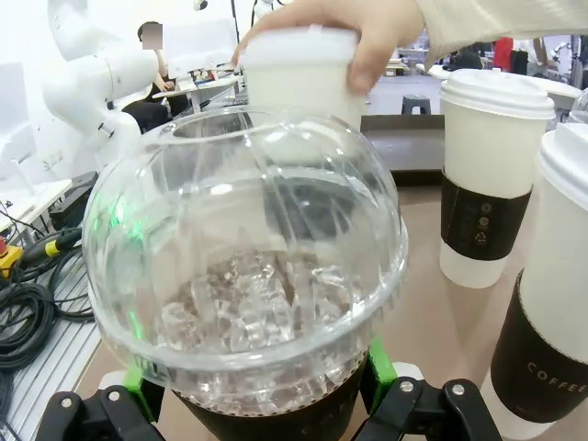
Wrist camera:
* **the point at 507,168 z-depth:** 7.3 inches
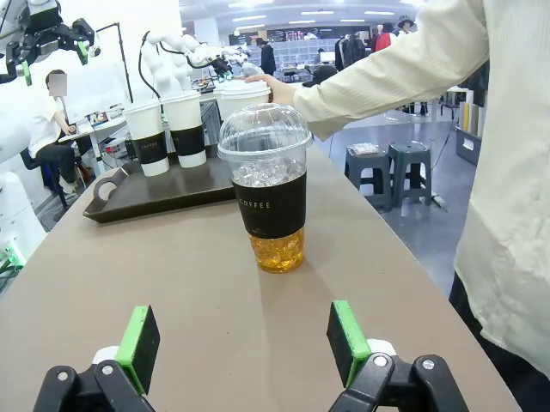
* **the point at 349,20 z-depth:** 200.3 inches
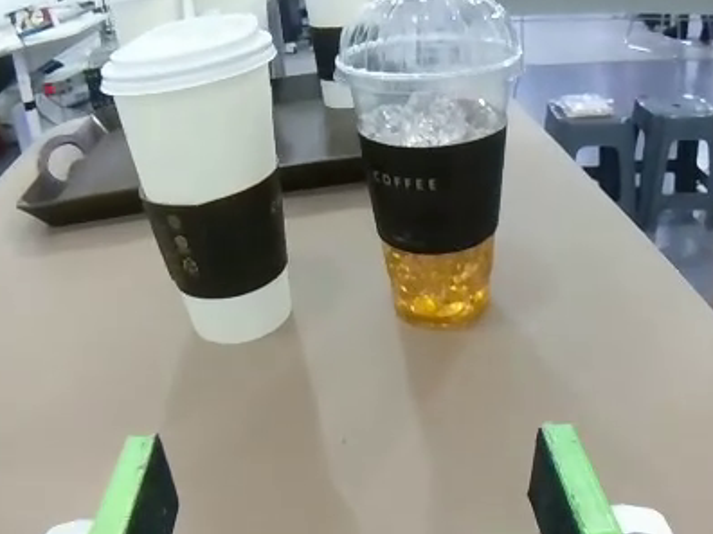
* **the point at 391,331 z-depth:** 14.3 inches
